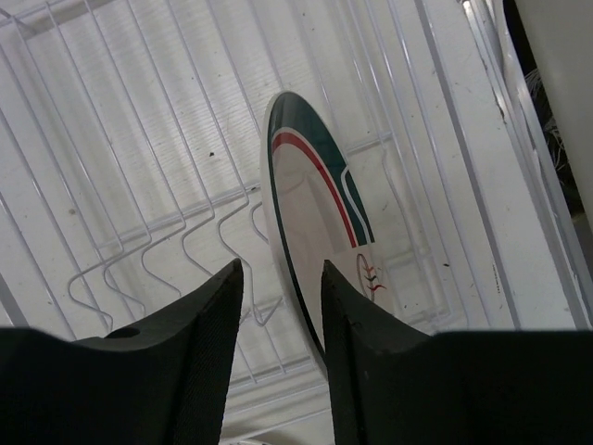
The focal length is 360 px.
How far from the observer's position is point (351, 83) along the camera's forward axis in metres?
0.311

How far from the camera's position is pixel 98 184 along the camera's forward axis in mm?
332

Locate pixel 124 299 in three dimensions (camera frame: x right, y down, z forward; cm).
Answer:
(-16.8, 7.0, 35.1)

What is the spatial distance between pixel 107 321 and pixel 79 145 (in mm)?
170

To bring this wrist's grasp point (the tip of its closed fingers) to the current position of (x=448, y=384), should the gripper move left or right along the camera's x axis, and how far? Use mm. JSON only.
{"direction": "right", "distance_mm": 21}

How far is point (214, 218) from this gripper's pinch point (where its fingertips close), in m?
0.200

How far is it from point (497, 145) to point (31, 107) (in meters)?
0.415

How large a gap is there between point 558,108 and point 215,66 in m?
0.315

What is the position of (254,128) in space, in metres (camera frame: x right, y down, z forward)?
(-0.037, -0.088, 0.320)

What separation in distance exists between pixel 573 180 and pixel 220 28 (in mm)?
371

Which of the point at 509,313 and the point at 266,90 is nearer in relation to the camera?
the point at 266,90

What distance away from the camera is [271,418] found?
37.3 cm

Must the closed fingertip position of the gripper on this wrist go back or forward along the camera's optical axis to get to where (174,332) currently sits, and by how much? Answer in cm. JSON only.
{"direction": "back", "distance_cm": 7.3}

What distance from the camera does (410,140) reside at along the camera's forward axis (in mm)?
318

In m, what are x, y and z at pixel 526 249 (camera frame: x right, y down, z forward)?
(0.214, 0.020, 0.335)

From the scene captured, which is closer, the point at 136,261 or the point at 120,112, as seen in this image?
the point at 120,112

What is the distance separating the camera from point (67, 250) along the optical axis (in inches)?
13.42

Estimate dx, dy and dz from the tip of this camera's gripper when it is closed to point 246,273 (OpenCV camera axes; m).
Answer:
(-0.042, 0.026, 0.194)

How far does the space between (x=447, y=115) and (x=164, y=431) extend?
32.3cm

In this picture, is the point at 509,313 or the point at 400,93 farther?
the point at 509,313

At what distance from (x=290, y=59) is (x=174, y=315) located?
0.906 ft

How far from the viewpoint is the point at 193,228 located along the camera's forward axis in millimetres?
334

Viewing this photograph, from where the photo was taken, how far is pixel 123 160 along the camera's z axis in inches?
12.88

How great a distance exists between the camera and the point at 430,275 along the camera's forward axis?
0.341 m

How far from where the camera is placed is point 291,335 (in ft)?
1.164
